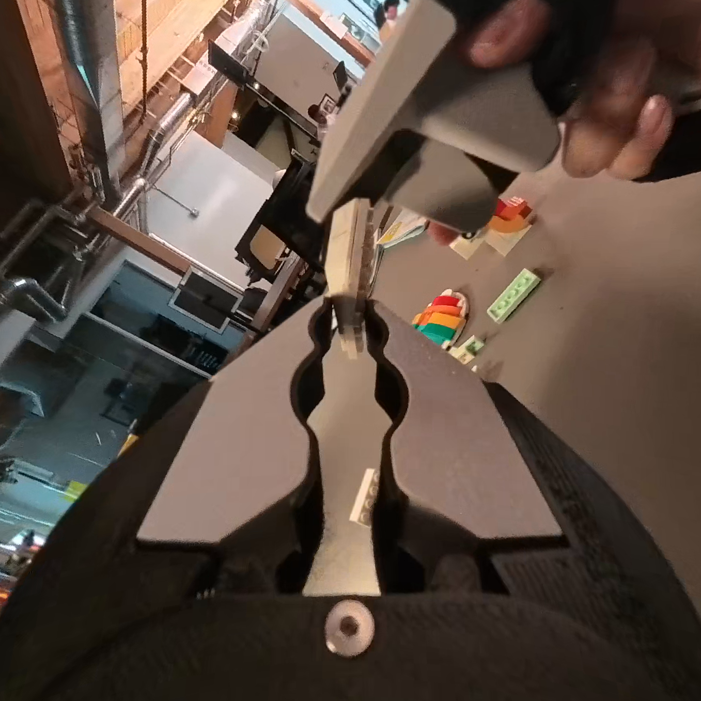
which farther the pale green plate at (514, 302) vs the grey table at (663, 386)	The pale green plate
estimated depth of the small white plate at (365, 493)	0.25 m
farthest of the surface at (460, 333) and the surface at (406, 216)	The surface at (406, 216)
depth order the surface at (45, 125) vs the surface at (182, 445) - farther	The surface at (45, 125)
closest between the surface at (104, 689) and the surface at (35, 176)	The surface at (104, 689)
the surface at (593, 482) observed depth	0.07 m
the pale green plate at (514, 302) distance from the small white plate at (365, 493)	0.14 m
